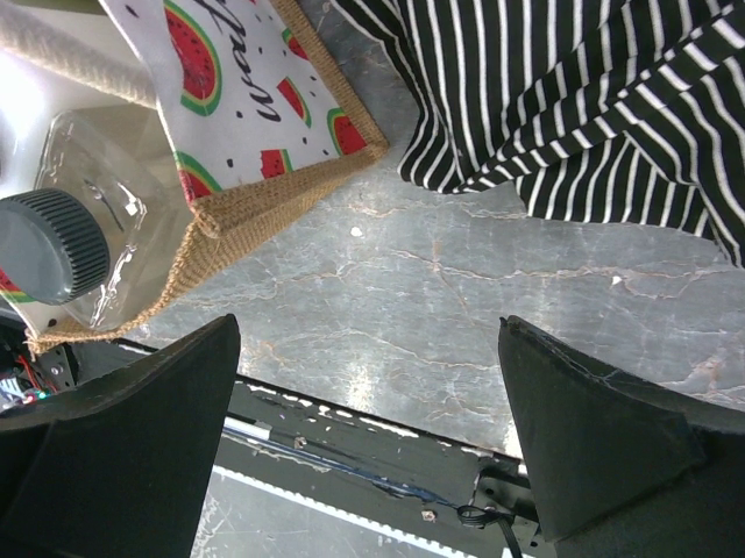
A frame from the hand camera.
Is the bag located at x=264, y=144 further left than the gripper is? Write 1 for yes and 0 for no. 1
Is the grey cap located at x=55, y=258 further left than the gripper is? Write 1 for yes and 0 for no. 1
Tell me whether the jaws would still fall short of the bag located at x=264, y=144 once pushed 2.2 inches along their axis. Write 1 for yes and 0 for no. 1
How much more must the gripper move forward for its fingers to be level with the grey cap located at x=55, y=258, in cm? 0.7 centimeters.
